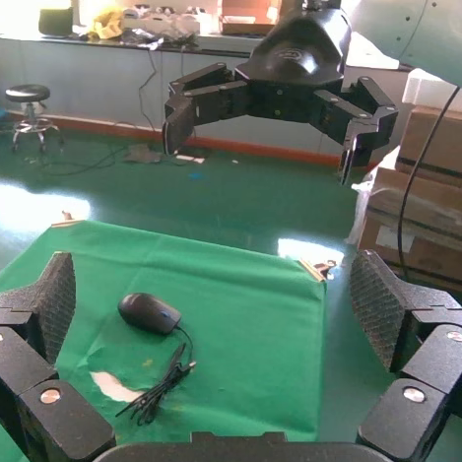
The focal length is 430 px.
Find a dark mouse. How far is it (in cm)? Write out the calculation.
Pixel: (147, 312)
Edges: (121, 300), (174, 327)
Span in the image = sqrt((174 - 121)^2 + (327 - 300)^2) = 59 px
True span ≈ 9.9 cm
Distance from the camera = focal length * true span / span in the image = 430 * 9.9 / 59 = 72.2 cm
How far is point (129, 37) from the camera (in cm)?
308.4
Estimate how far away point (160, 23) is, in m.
2.993
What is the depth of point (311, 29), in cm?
31.7
